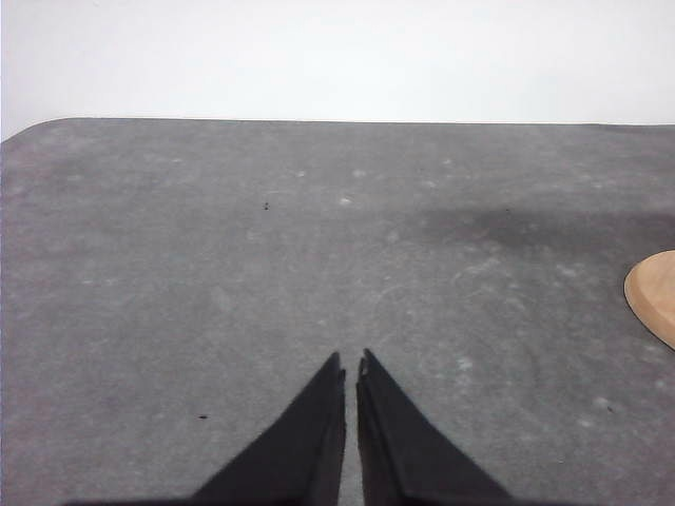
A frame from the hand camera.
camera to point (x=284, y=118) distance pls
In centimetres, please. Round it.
70 centimetres from the camera.

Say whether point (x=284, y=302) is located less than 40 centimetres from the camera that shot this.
yes

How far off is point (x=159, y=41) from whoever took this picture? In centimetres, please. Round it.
Close to 64 centimetres.

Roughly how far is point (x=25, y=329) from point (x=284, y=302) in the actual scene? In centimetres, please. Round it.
Roughly 16 centimetres in a straight line.

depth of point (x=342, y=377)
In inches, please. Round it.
About 4 inches.

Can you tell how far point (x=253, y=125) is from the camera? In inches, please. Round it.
Roughly 27 inches.

